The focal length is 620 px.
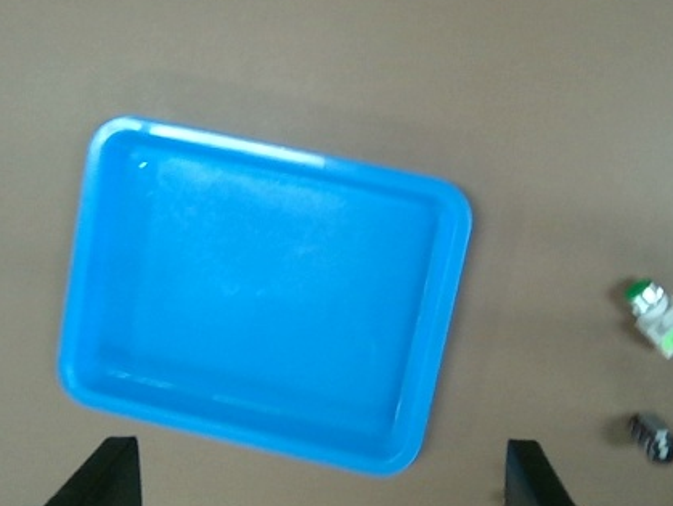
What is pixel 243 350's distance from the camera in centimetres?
57.7

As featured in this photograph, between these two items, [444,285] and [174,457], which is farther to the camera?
[174,457]

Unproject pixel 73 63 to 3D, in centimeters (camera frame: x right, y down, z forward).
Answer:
(-23.6, -17.0, 56.1)

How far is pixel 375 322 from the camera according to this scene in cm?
55.9

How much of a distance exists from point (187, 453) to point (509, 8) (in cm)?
49.6

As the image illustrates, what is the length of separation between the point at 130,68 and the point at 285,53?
13.9cm

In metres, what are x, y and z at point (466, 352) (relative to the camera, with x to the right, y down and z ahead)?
(0.117, 0.089, 0.554)

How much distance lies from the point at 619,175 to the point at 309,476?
0.39 meters

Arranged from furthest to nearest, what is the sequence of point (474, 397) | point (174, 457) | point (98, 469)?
point (174, 457) → point (474, 397) → point (98, 469)

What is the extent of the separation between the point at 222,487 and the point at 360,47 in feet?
1.39

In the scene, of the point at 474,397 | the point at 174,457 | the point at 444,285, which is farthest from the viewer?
the point at 174,457

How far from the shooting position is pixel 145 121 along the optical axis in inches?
20.96

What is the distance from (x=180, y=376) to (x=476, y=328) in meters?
0.28

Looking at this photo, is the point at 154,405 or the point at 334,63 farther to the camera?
the point at 154,405

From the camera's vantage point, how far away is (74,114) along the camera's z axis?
56.7 cm

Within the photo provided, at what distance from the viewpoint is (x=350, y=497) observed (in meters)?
0.58

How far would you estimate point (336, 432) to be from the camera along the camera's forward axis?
0.57 m

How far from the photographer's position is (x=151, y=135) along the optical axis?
21.10 inches

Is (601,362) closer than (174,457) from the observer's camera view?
Yes

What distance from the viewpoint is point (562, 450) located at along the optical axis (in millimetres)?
556

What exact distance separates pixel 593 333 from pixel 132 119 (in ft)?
1.44

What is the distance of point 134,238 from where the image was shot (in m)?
0.57

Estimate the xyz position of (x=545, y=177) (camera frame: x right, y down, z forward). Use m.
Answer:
(0.180, -0.065, 0.527)
